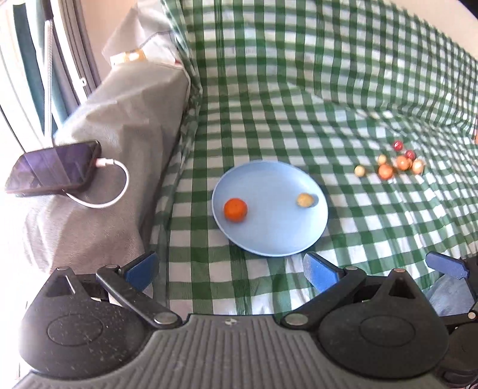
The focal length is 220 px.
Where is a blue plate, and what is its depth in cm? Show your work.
Location: (270, 239)
Endpoints: (211, 208), (328, 208)
Size in the image = 328 - 211 = 117 px
Physical size ≈ 19.9 cm
Distance = focal length · physical size / size in the image = 220 · 19.9 / 117 = 37.4 cm
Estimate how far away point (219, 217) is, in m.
0.35
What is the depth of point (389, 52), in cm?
48.5
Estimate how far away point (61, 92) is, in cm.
56.0
